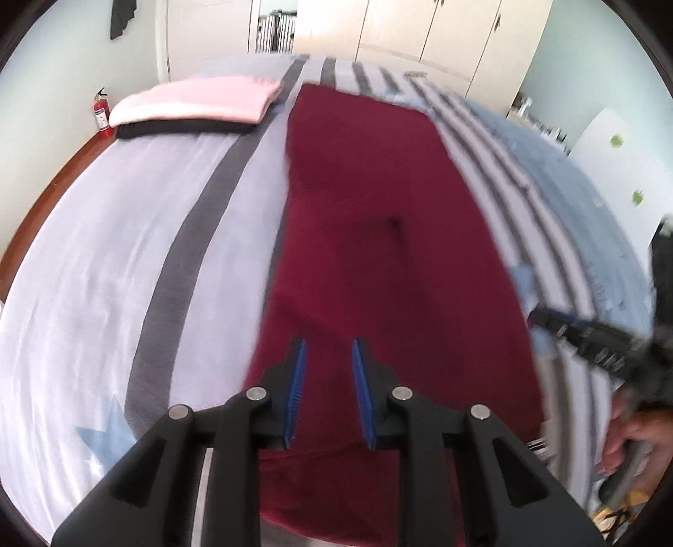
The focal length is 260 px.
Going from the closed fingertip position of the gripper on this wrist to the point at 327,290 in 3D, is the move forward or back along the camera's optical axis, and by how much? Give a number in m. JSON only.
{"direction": "forward", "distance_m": 0.068}

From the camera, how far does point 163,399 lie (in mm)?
138

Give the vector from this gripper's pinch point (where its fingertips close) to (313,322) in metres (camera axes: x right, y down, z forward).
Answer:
(-0.015, -0.001, 0.053)

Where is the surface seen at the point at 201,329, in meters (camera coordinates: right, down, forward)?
(-0.100, 0.040, 0.172)

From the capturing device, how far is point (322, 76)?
62.0 centimetres

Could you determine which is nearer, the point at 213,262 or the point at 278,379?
the point at 278,379

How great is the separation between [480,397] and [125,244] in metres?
0.354

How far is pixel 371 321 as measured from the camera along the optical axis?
0.635ft

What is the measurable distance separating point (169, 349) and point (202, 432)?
127 millimetres

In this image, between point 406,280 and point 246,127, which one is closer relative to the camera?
point 406,280

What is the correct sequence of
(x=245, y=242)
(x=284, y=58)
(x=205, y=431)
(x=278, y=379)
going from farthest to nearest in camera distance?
(x=284, y=58), (x=245, y=242), (x=278, y=379), (x=205, y=431)

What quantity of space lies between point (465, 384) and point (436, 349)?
0.129 ft

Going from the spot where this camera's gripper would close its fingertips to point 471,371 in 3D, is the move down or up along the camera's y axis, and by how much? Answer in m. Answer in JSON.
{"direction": "down", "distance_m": 0.045}

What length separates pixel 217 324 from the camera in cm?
17.6

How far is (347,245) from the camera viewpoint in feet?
0.745

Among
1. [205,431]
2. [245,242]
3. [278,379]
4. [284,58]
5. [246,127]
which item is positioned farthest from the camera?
[284,58]

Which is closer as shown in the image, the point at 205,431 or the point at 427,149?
the point at 205,431

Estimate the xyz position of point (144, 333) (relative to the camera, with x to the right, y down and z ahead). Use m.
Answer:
(-0.149, 0.045, 0.158)

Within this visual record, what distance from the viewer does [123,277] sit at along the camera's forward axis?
6.92 inches

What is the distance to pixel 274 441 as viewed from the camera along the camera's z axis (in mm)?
63

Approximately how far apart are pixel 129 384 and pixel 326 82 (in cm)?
79.8

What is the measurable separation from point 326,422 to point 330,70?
0.993 metres

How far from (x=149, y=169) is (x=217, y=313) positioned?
232mm

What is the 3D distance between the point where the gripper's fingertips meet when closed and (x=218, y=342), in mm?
93

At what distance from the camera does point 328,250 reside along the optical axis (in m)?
0.220

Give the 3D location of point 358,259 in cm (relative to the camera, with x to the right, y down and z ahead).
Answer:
(2.1, -1.4, 22.2)

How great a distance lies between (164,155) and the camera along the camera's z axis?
0.871ft
